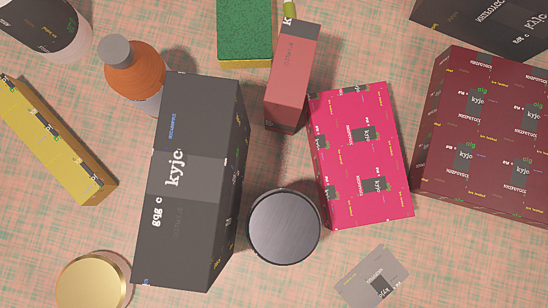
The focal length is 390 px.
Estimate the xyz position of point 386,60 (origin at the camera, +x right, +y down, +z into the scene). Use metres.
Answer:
(0.156, -0.131, 0.537)

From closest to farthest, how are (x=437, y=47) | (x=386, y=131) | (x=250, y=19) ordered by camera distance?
1. (x=386, y=131)
2. (x=250, y=19)
3. (x=437, y=47)

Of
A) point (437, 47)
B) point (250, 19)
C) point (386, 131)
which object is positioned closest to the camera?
point (386, 131)

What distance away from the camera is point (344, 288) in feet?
1.63

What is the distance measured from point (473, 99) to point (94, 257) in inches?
19.79

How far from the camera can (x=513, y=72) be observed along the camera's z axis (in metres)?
0.48

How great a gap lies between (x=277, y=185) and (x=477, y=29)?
33.1 centimetres

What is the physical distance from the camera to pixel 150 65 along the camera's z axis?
394 mm

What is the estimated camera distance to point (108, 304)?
0.46 m

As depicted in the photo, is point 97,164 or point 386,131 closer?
point 386,131

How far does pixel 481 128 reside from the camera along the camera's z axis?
0.47m

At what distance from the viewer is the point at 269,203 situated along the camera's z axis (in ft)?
1.21

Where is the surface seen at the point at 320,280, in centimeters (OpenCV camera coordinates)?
(6.0, 16.4, 50.0)

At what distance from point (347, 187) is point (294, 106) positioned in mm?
133

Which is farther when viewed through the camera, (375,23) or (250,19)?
(375,23)

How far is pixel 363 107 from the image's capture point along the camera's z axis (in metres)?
0.46

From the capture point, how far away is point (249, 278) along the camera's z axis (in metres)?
0.50

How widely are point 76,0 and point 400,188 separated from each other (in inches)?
19.84

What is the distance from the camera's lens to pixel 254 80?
53.1 cm

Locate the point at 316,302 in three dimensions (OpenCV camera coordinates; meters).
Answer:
(0.055, 0.192, 0.496)

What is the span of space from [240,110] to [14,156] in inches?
13.98

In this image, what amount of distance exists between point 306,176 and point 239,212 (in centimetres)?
10.1
